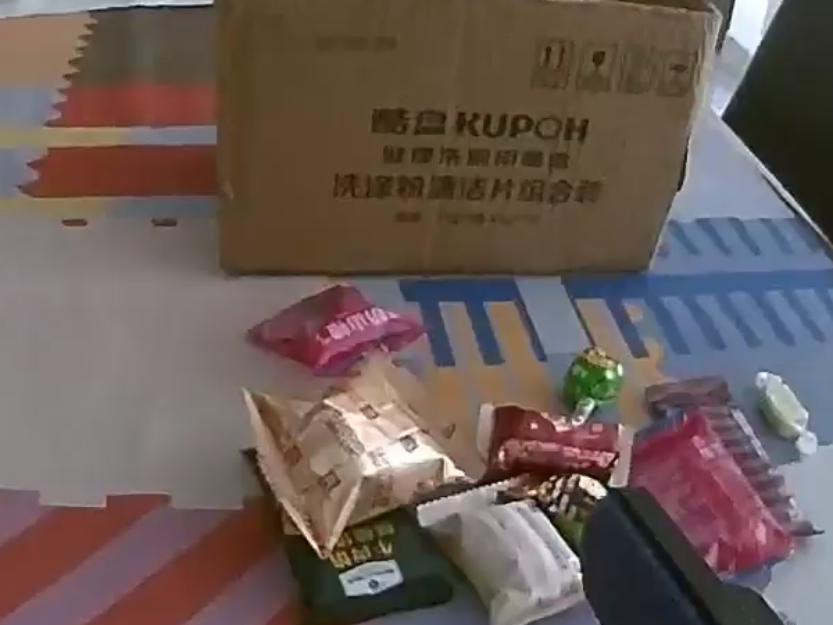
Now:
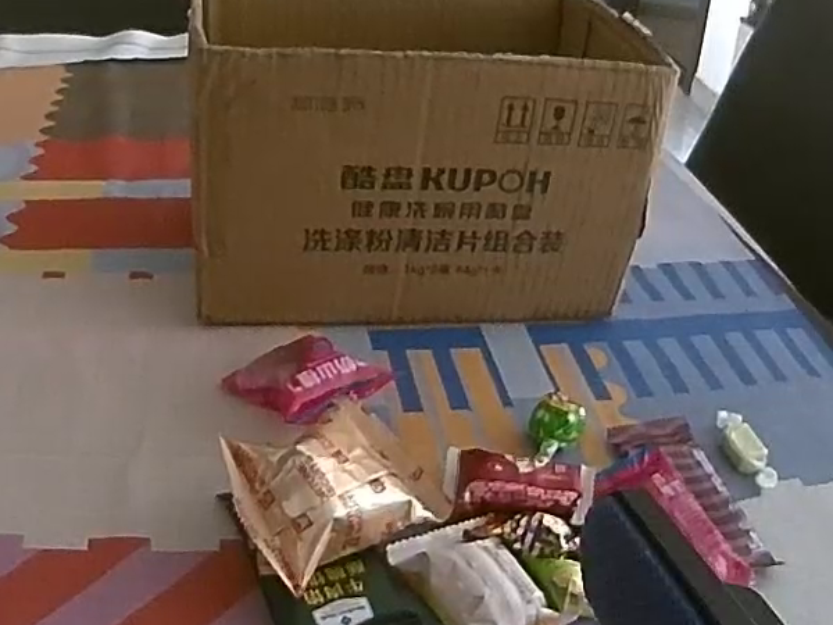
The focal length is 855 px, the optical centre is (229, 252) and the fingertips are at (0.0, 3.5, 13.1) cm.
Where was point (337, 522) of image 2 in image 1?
[366, 481]
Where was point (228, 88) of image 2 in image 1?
[253, 27]
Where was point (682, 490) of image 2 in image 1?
[721, 453]
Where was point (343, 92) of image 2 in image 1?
[374, 31]
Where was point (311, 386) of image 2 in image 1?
[340, 338]
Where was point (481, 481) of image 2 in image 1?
[516, 439]
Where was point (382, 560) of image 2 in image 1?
[412, 521]
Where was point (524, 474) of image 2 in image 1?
[560, 433]
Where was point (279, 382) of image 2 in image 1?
[307, 333]
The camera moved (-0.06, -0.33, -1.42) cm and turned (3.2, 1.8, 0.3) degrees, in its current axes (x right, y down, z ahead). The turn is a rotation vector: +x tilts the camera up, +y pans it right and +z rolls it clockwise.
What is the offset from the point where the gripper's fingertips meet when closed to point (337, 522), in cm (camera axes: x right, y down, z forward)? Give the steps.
In image 1: (366, 481)
Lens distortion: small
Corrected for the turn = (366, 481) rotated by (-3.2, -1.8, -0.3) degrees = (342, 531)
Parallax in y = 531 - 522 = 9 px, too small to triangulate
Depth ≈ 28.2 cm
Right of the camera ≈ 3.7 cm
Down from the camera ≈ 9.3 cm
Offset = (right, down, depth) - fingertips = (3.7, 9.3, 28.2) - (0.0, 3.5, 13.1) = (3.7, 5.8, 15.1) cm
Would the fingertips close on that exact spot? no
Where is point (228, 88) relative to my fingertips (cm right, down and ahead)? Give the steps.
In image 1: (253, 27)
Lens distortion: too large to triangulate
Depth ≈ 36.3 cm
Right of the camera = (x - centre x) × depth / focal length = (228 - 229) × 36.3 / 855 = 0.0 cm
Down from the camera = (y - centre y) × depth / focal length = (88 - 252) × 36.3 / 855 = -7.0 cm
Offset = (right, down, depth) - fingertips = (0.0, -7.0, 36.3) - (0.0, 3.5, 13.1) = (0.0, -10.5, 23.2) cm
Would the fingertips close on that exact spot? no
